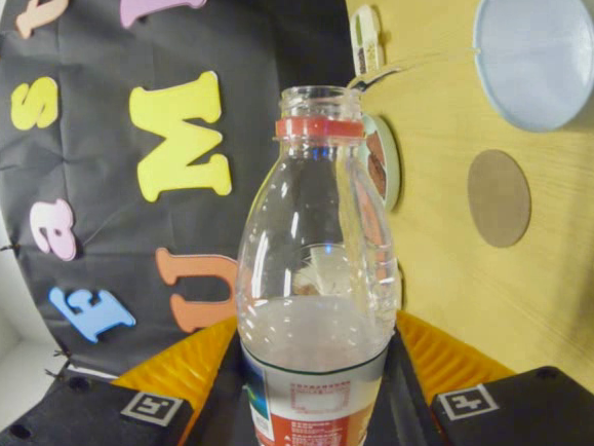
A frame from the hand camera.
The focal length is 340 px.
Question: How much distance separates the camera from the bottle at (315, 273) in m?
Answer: 0.102

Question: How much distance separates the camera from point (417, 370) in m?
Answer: 0.097

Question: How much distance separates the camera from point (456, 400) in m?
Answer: 0.072

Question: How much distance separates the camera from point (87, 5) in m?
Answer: 0.685

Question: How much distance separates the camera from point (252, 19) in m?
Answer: 0.685

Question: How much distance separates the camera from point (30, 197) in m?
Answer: 0.915

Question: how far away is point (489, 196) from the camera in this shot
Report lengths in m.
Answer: 0.293

